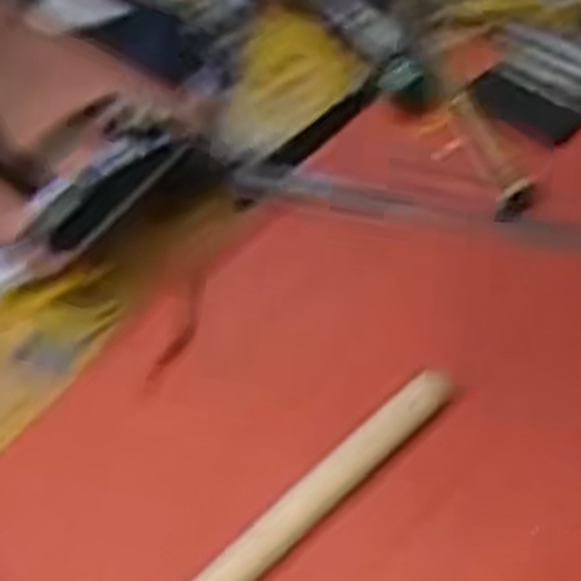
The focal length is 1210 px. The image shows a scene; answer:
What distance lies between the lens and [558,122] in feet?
1.26

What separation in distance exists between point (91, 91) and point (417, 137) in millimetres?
103

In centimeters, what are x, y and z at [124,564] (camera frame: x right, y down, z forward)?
(-4.6, 7.7, 34.9)

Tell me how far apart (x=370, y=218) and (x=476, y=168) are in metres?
0.04

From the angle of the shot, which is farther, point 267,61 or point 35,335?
point 267,61

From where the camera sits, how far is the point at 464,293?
0.35m

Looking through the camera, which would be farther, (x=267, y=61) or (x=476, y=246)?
(x=267, y=61)

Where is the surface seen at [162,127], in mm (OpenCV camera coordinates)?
(-35, -45, 340)

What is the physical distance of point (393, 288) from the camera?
36.0cm

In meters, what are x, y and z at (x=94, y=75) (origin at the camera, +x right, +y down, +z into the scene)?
(-0.056, -0.062, 0.353)

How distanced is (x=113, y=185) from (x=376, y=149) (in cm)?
8.9

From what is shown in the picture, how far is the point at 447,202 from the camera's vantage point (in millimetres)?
374

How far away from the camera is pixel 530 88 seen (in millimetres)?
396

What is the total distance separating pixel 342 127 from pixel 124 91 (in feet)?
0.25

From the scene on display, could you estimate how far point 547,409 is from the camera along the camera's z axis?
1.108 feet

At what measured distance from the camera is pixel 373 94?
390 millimetres

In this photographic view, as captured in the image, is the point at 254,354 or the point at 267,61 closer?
the point at 254,354

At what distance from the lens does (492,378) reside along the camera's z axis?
341 mm

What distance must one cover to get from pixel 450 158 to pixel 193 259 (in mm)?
86

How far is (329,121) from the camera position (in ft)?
1.28

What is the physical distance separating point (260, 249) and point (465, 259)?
6.2 centimetres
